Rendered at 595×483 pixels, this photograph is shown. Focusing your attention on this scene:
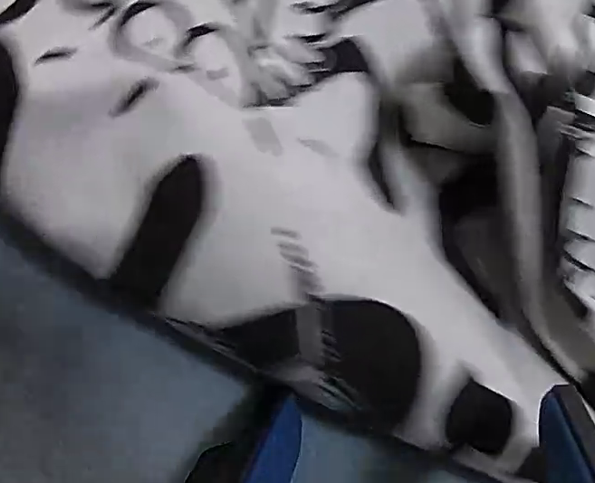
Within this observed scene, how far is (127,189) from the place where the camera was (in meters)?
0.09

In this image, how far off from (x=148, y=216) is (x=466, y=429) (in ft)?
0.27

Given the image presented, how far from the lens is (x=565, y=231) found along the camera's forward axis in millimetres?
148

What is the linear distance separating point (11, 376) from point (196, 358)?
0.04m

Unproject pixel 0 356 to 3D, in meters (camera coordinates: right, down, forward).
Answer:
(-0.059, 0.021, 0.098)

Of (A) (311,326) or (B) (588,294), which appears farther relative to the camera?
(B) (588,294)

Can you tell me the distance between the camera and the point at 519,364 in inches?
5.35

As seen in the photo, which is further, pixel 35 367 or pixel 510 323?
pixel 510 323

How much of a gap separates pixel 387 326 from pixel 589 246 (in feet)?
0.26

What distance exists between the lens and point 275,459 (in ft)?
0.33

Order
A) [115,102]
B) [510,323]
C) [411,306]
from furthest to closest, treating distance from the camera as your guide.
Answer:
[510,323], [411,306], [115,102]

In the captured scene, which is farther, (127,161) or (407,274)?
(407,274)

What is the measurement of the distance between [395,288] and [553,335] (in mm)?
63

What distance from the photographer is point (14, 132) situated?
85 mm

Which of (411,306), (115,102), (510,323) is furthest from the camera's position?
(510,323)

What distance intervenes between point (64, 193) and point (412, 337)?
0.240 ft

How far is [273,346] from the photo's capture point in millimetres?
105

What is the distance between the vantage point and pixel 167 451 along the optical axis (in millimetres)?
111

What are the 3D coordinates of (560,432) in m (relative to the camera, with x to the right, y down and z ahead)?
(0.049, 0.037, 0.095)

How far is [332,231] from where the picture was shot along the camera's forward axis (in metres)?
0.11

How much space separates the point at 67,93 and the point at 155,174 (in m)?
0.02

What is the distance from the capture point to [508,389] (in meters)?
0.13

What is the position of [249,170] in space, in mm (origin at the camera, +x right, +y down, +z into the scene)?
(-9, -13, 103)
